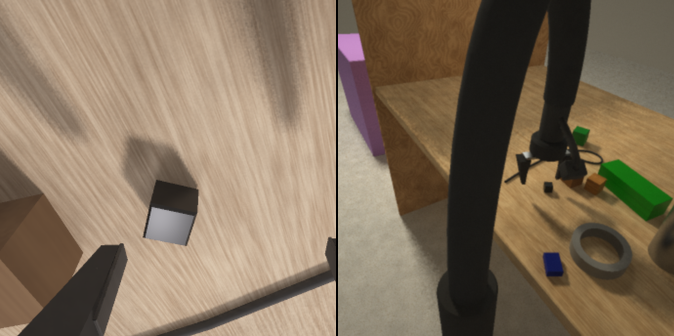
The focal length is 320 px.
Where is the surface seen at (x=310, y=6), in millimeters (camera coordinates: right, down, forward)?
(46, -53, 102)

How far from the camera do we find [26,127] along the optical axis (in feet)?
0.453

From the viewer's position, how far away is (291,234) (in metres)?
0.151

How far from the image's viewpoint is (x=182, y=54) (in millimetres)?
116

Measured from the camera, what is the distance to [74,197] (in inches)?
6.03

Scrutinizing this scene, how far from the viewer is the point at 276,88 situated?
0.117m

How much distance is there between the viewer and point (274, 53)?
0.111 m

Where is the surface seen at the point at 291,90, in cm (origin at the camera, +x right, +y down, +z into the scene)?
(4.6, -2.9, 11.6)

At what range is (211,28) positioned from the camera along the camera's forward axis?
0.110m

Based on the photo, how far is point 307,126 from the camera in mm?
122

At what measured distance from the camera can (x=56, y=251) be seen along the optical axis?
152mm

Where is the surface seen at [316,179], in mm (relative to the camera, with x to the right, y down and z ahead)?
(65, 5, 134)
